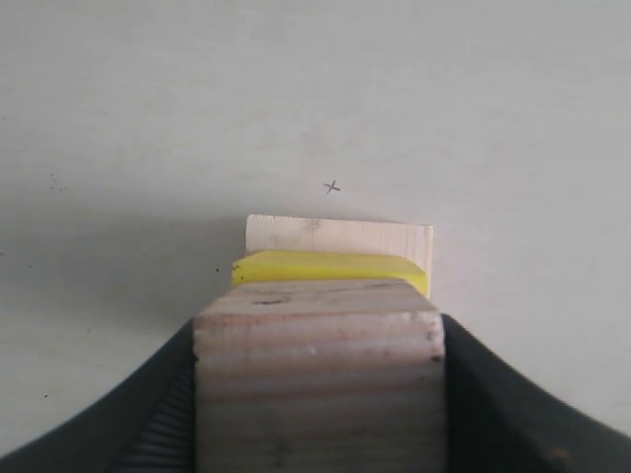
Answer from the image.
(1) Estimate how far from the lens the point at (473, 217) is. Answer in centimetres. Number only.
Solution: 27.9
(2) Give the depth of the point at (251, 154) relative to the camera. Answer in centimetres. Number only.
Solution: 29.3
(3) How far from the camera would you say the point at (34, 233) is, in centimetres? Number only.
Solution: 30.5
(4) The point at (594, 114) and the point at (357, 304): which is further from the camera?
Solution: point at (594, 114)
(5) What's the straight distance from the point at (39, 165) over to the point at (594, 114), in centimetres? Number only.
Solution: 32.9
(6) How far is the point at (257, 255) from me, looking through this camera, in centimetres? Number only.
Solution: 17.5
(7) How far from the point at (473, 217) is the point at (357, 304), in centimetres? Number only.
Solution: 19.4
